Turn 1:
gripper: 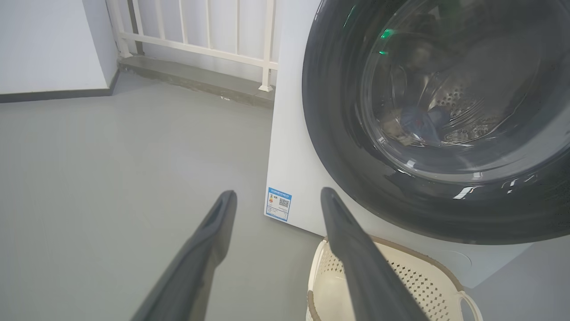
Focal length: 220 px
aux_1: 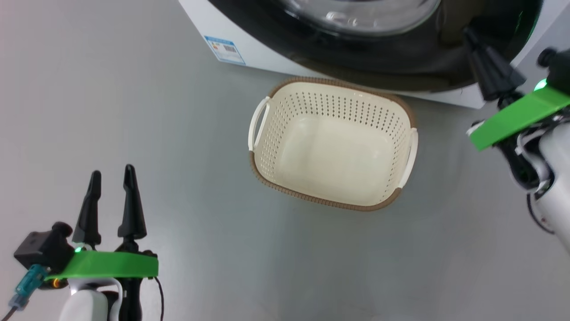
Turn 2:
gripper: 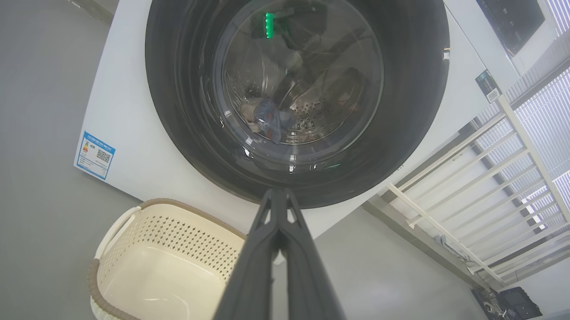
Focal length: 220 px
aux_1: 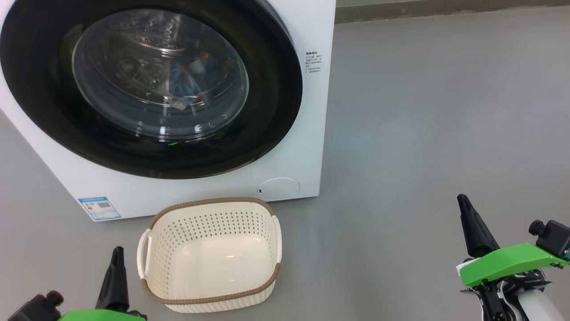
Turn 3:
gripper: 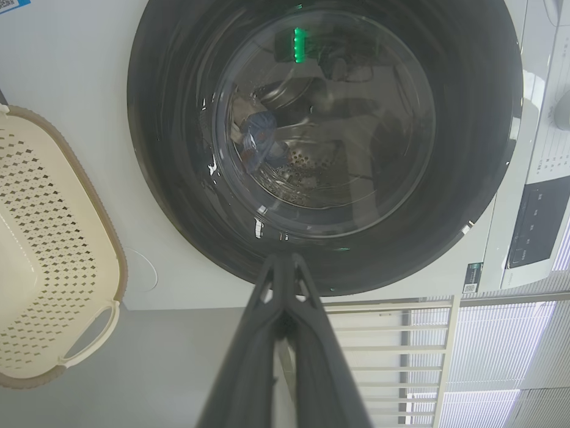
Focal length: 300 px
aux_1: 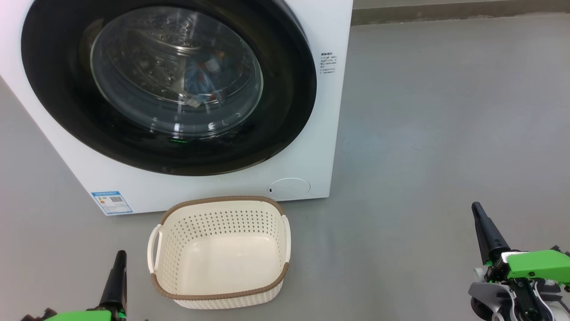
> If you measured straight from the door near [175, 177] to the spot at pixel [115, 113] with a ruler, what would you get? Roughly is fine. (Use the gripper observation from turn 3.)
about 124 mm
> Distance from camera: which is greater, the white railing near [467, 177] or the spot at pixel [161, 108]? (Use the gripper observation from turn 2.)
the white railing near [467, 177]
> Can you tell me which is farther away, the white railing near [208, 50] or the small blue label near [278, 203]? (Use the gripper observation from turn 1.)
the white railing
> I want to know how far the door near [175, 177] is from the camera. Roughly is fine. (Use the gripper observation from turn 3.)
about 401 mm
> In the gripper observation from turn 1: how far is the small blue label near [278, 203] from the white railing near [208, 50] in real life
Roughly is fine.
about 980 mm
